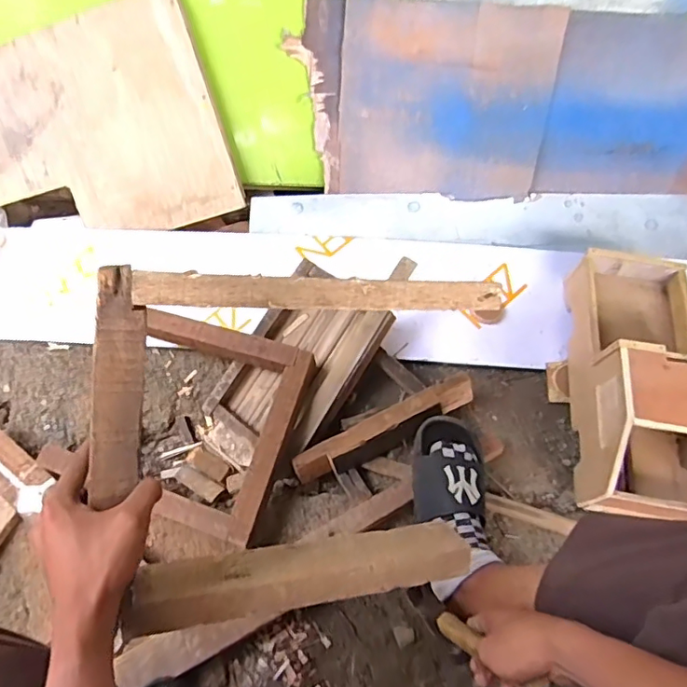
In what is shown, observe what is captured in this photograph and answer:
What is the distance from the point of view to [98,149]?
3.314ft

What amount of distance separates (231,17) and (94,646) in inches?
39.10

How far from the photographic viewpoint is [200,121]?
989 mm

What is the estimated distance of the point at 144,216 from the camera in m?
1.056

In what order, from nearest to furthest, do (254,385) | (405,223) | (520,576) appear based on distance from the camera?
(520,576) < (254,385) < (405,223)

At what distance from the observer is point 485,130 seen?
1.005 metres

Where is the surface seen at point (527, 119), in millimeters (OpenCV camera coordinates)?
(332, -409, 992)

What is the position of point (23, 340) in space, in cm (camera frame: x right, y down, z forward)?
(-60.0, -0.7, 99.9)

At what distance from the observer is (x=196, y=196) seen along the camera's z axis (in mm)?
1043

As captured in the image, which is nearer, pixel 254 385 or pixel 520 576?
pixel 520 576

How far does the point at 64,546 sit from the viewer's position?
0.405 metres

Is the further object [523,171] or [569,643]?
[523,171]

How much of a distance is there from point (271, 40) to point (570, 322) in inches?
28.97

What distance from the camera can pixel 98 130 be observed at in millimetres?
998

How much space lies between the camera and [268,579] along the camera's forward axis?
50.1 cm

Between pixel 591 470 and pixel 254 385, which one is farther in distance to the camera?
pixel 254 385

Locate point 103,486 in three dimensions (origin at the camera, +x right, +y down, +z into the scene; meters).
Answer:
(-0.191, 0.112, 0.431)

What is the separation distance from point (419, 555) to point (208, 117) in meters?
0.830

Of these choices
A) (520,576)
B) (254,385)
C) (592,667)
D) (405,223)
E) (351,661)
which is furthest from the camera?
(405,223)

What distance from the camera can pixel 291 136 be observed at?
1.039 meters

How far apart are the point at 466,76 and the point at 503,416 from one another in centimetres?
60.6

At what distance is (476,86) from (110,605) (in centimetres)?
97.0

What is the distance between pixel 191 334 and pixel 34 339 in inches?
13.49
